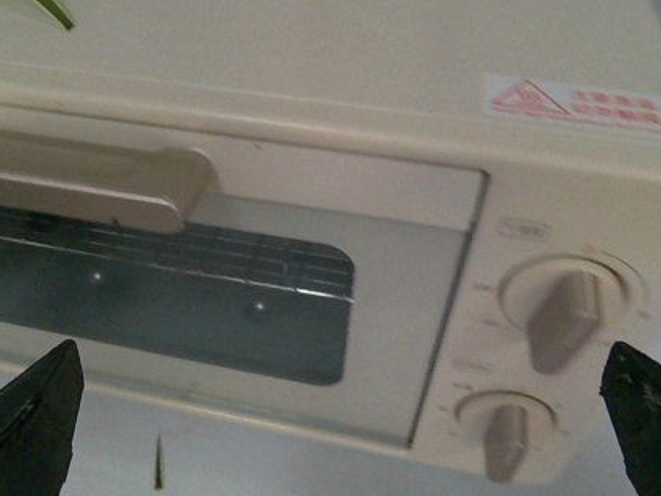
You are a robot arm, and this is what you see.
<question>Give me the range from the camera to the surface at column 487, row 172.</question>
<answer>Measured from the camera, the surface at column 487, row 172 is 178 mm away.</answer>
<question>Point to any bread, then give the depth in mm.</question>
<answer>I can't spot any bread.</answer>
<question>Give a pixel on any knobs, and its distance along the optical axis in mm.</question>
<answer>column 559, row 311, 197 mm</answer>
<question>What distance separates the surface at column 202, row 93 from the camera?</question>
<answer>In camera coordinates, the surface at column 202, row 93 has a depth of 188 mm.</answer>
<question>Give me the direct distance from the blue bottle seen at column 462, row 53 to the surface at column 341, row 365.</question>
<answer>There isn't a blue bottle in this view.</answer>
